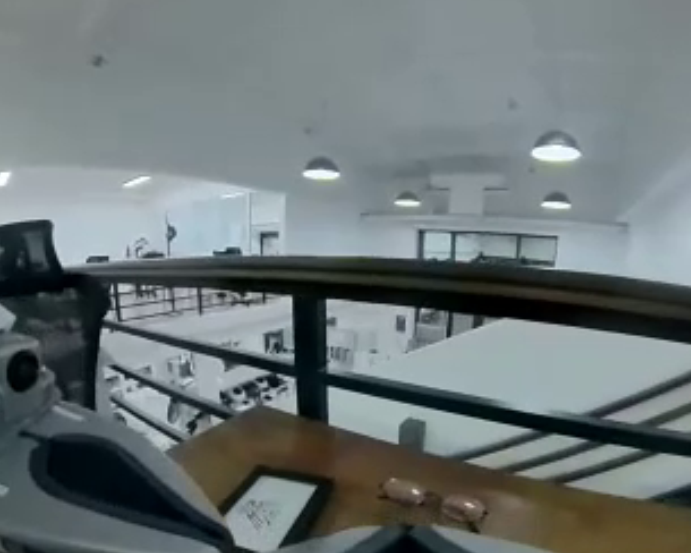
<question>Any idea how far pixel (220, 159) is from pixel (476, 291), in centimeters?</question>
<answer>552 centimeters</answer>
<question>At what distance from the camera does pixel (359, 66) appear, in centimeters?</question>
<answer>358 centimeters</answer>
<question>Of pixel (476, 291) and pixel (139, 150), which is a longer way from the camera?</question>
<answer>pixel (139, 150)</answer>
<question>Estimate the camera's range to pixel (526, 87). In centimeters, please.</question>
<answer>328 centimeters</answer>
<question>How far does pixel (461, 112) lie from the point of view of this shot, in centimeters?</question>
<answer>399 centimeters</answer>
